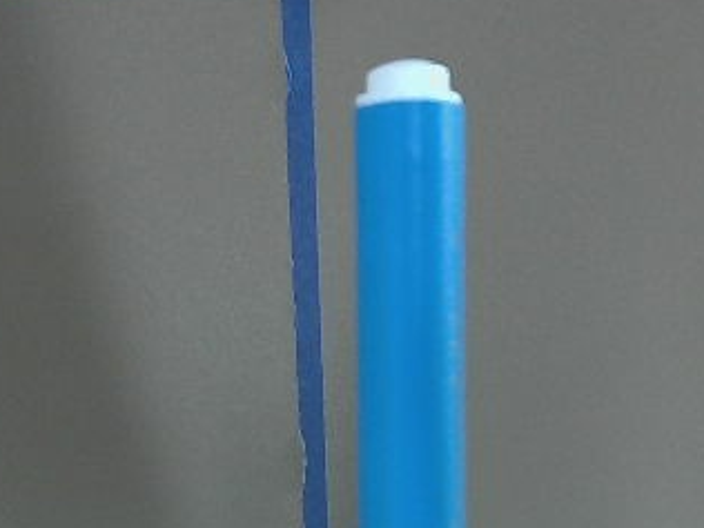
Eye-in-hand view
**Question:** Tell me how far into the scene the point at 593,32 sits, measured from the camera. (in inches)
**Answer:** The camera is 14.4 inches from the point at 593,32.

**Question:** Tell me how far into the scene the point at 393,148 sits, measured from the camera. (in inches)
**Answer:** The camera is 5.2 inches from the point at 393,148.

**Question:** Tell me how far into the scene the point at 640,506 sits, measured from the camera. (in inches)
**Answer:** The camera is 17.1 inches from the point at 640,506.

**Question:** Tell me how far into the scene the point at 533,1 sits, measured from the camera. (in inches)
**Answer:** The camera is 14.2 inches from the point at 533,1.

